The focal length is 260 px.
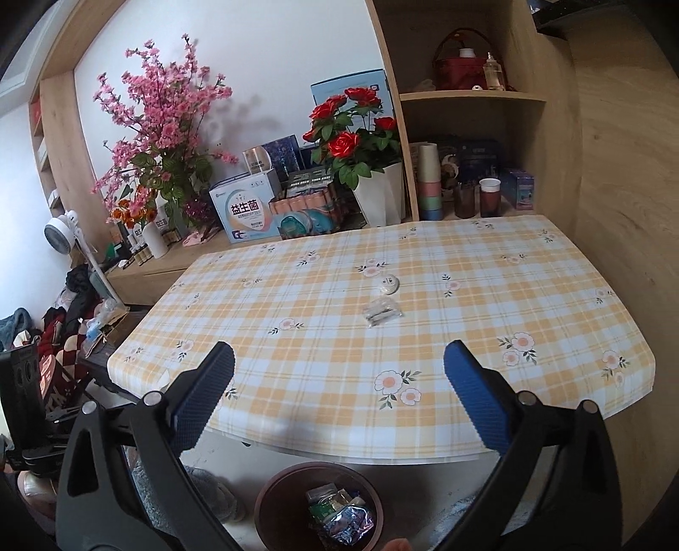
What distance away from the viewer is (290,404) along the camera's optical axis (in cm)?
33.4

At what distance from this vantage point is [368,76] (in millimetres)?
715

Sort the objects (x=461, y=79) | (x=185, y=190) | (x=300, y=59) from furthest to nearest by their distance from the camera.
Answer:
1. (x=185, y=190)
2. (x=300, y=59)
3. (x=461, y=79)

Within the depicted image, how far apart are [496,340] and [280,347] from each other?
0.36m

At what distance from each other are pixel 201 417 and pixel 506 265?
560 mm

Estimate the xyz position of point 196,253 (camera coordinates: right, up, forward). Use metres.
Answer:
(-0.645, 0.081, 1.049)

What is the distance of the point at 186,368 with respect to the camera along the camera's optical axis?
0.43m

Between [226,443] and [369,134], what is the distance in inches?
44.06

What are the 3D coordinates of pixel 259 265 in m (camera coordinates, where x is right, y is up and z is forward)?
(-0.229, 0.018, 0.716)

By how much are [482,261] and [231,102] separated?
1.16 meters

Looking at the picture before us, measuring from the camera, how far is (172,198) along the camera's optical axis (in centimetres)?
110.1

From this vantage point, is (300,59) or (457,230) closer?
(457,230)

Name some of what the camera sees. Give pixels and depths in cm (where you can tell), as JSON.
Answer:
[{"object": "checked tablecloth table", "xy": [425, 382], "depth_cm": 31.7}, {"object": "clear plastic packet", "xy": [382, 314]}, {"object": "rose pot", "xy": [361, 170], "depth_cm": 60.4}, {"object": "small white round lid", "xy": [388, 284], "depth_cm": 49.1}]

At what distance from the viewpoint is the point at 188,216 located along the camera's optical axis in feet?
3.66

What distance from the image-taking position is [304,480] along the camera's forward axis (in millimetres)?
459

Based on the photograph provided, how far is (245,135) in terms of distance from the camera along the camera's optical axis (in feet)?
3.31

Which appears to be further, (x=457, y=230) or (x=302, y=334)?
(x=457, y=230)

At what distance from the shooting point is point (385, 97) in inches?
29.57
